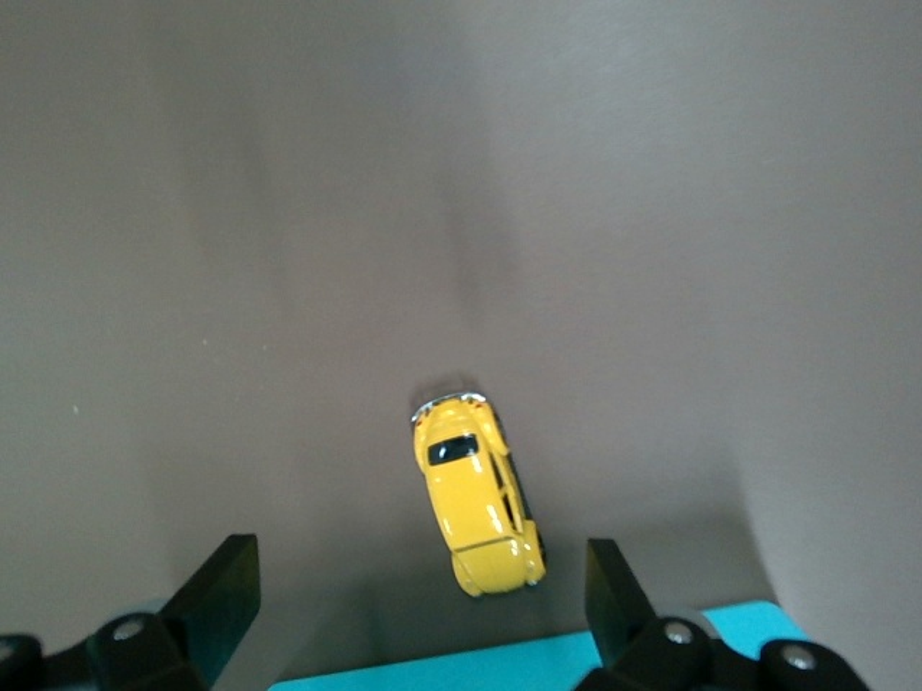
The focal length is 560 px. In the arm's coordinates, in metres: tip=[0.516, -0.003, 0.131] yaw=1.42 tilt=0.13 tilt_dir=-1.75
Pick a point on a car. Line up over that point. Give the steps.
Car: at (476, 510)
Going straight down, the gripper lands at: (471, 443)
Gap right in the image ≈ 0.002 m
Gap up in the image ≈ -0.032 m
Image right, in the arm's axes = (cos(yaw), sin(yaw)) = (cos(1.42), sin(1.42)) = (0.150, 0.989)
Image up, in the arm's axes = (-sin(yaw), cos(yaw)) = (-0.989, 0.150)
Move = gap right × image right + gap up × image up = 0.002 × (0.150, 0.989) + (-0.032) × (-0.989, 0.150) = (0.032, -0.003) m
New position = tip + move = (0.516, -0.003) + (0.032, -0.003) = (0.548, -0.006) m
Distance to move = √(0.032² + (-0.003)²) = 0.032 m
Already lined up (within 0.02 m)? 0.032 ≥ 0.02, so no
